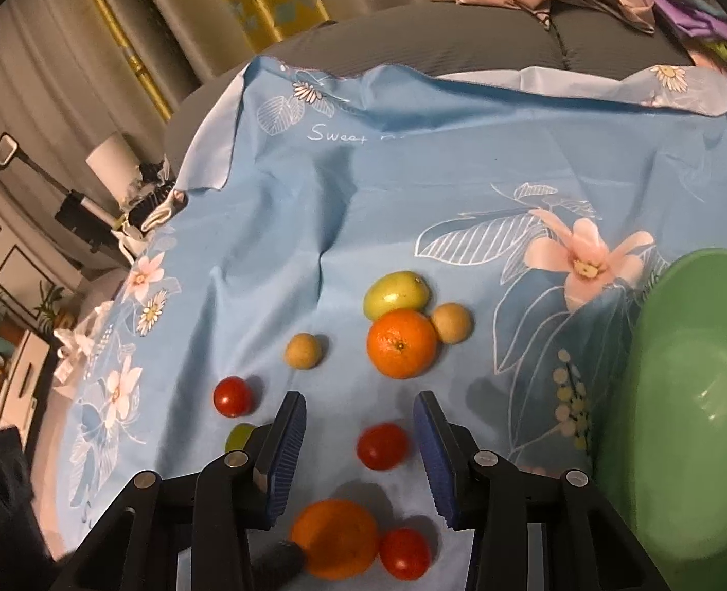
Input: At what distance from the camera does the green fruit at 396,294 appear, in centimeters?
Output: 20.6 centimeters
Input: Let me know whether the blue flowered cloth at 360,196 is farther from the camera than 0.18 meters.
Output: Yes
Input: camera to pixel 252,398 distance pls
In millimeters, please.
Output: 216 millimeters
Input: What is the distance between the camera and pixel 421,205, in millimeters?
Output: 286 millimeters
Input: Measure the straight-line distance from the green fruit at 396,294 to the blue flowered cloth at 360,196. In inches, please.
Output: 6.5 inches
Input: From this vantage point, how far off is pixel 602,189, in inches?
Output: 9.0 inches
